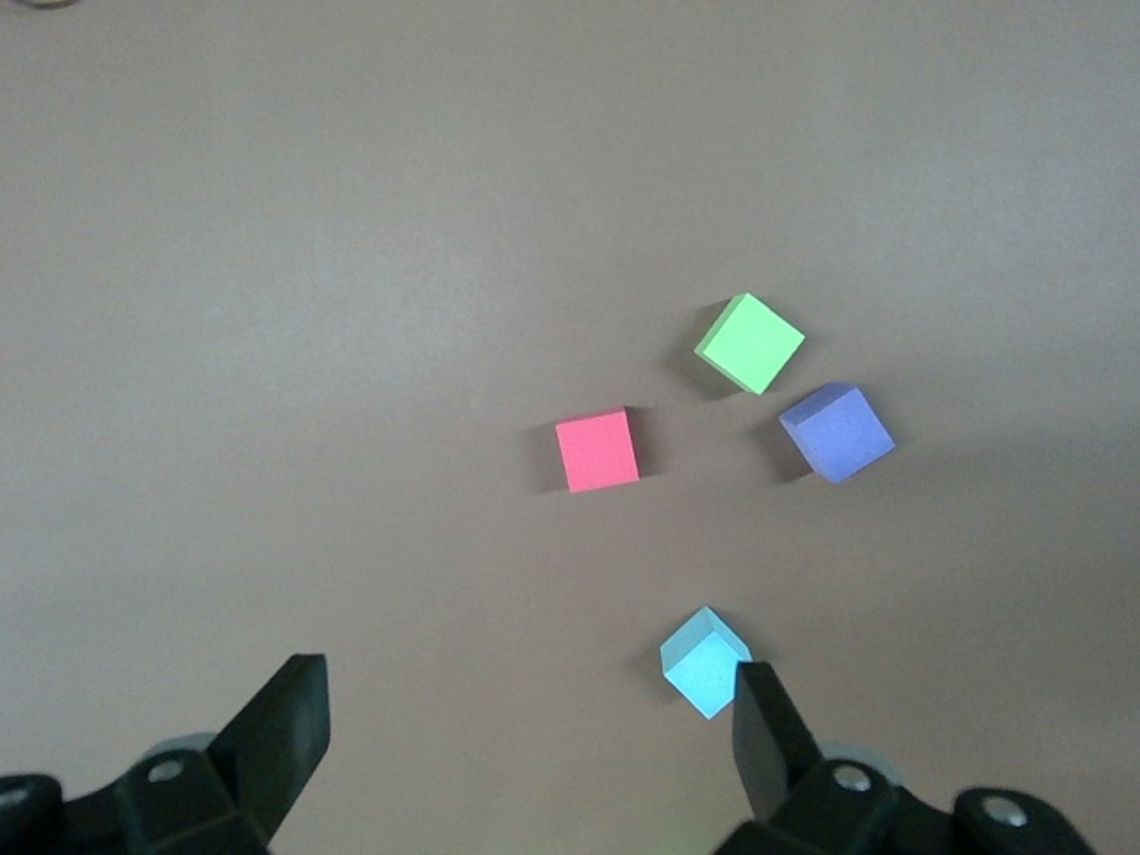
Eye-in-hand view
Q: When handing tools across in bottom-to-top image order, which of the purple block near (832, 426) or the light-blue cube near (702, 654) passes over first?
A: The light-blue cube.
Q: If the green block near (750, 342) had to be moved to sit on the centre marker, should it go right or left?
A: Left.
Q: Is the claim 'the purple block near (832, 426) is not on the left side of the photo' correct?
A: Yes.
